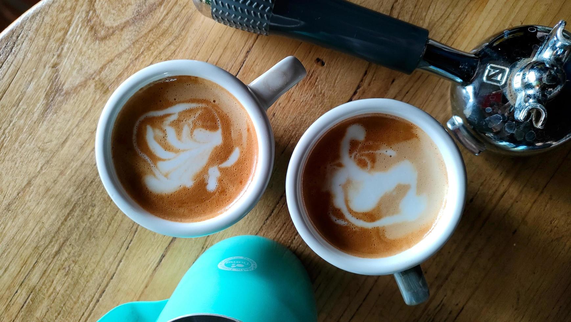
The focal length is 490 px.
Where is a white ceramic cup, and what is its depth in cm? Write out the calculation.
Location: (249, 102)
Edges: (109, 195), (303, 68)
Size in the image = sqrt((303 - 109)**2 + (195 - 68)**2) = 232 px
True size ~ 11.8 cm
Distance from the camera = focal length * true size / size in the image = 490 * 11.8 / 232 = 24.9 cm
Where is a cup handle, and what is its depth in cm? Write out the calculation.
Location: (277, 80)
Edges: (256, 97), (301, 62)
Size in the image = sqrt((301 - 256)**2 + (97 - 62)**2) = 57 px
True size ~ 2.9 cm
Distance from the camera = focal length * true size / size in the image = 490 * 2.9 / 57 = 24.9 cm
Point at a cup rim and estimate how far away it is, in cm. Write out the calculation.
Location: (426, 242)
Edges: (287, 202), (465, 175)
Size in the image = sqrt((465 - 287)**2 + (202 - 175)**2) = 180 px
True size ~ 9.0 cm
Distance from the camera = focal length * true size / size in the image = 490 * 9.0 / 180 = 24.5 cm
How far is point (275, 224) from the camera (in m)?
0.292
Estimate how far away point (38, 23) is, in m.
0.285
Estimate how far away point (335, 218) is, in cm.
26.5
